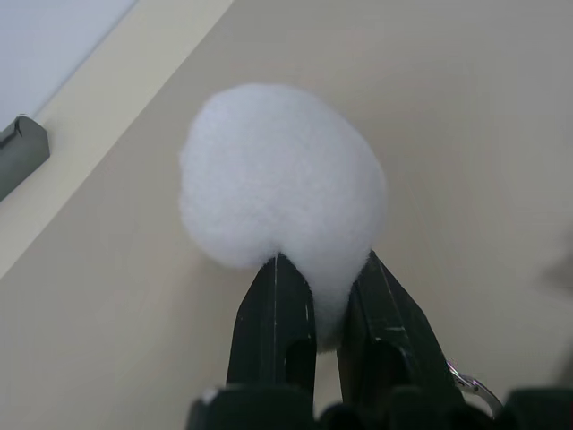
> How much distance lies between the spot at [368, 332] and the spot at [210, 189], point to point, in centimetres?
About 4.7 cm.
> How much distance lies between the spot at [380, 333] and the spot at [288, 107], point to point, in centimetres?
About 5.3 cm.
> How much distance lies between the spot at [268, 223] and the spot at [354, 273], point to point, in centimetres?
About 2.1 cm.
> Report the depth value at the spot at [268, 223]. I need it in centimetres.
About 7.7 cm.
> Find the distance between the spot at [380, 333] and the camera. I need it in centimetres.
About 6.2 cm.
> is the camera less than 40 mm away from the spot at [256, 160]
Nope.
